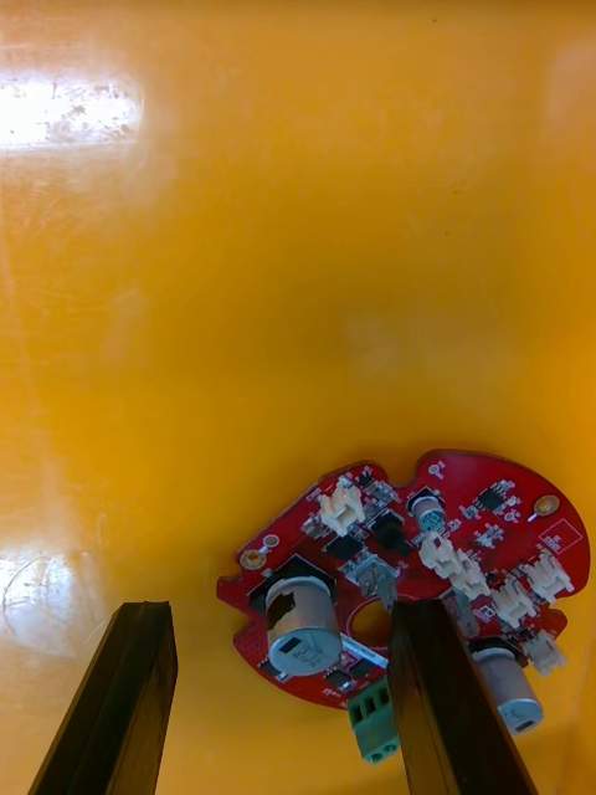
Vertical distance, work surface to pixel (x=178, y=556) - 0 millimetres
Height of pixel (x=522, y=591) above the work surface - 16 millimetres
